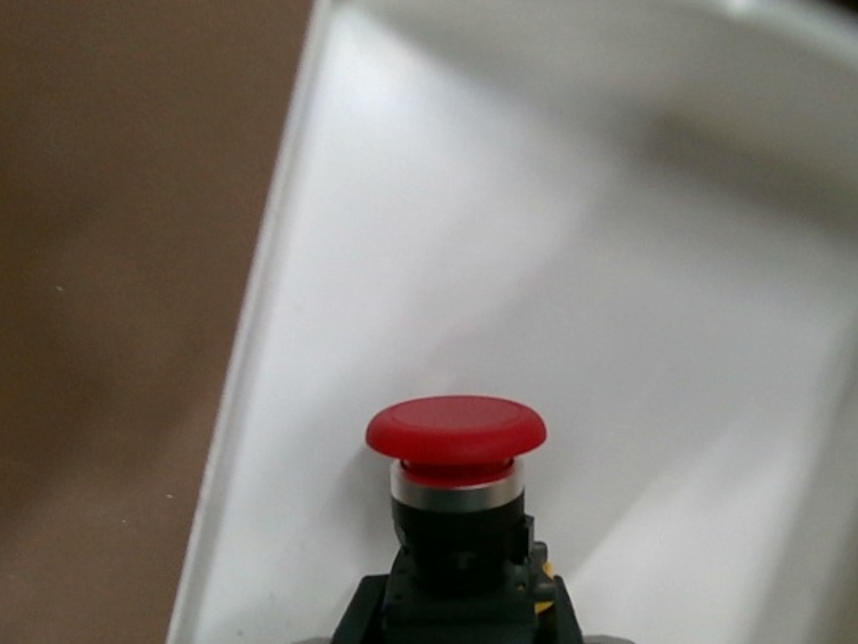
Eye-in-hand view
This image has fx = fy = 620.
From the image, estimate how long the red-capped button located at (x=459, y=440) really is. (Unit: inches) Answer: 1.5 inches
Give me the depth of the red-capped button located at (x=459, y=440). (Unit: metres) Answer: 0.122 metres
